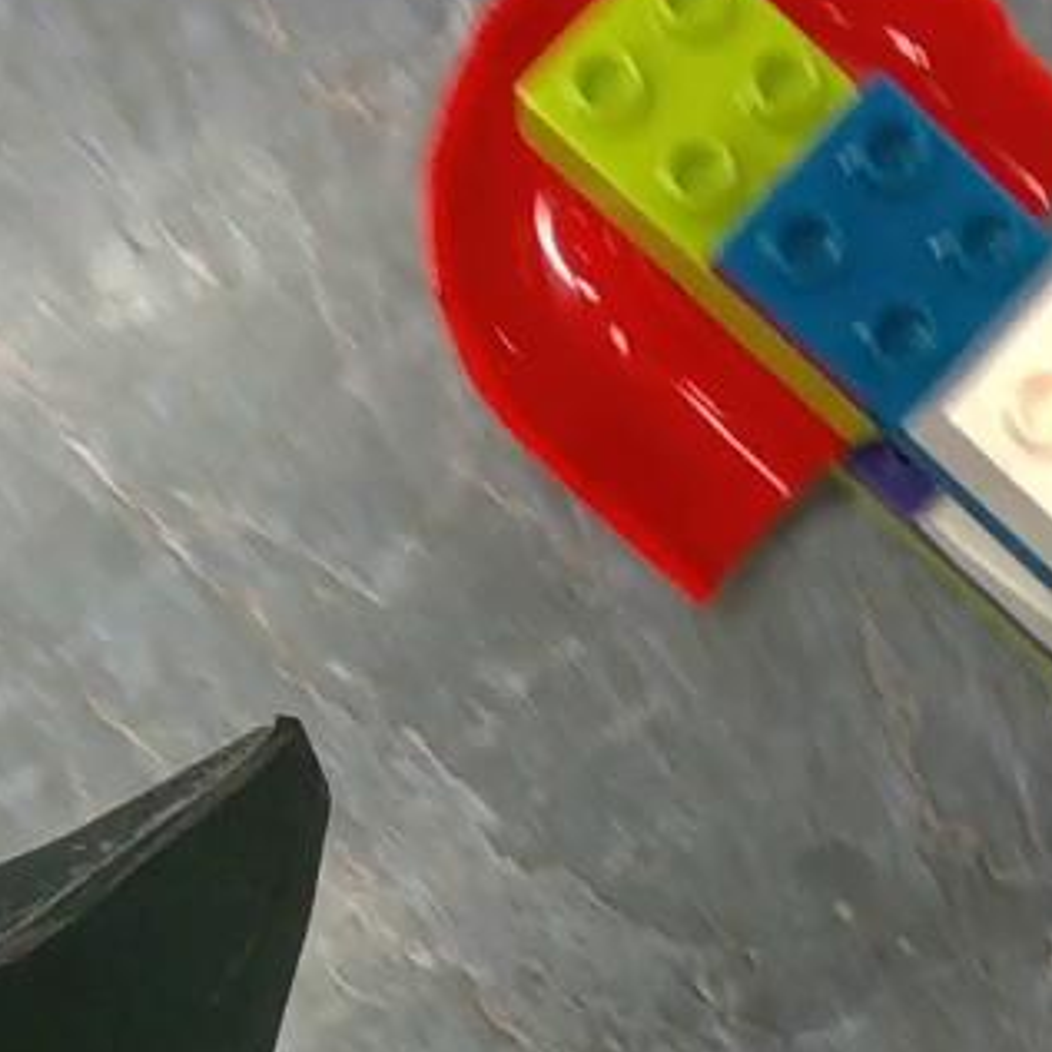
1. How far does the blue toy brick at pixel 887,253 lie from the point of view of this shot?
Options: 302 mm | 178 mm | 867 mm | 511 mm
178 mm
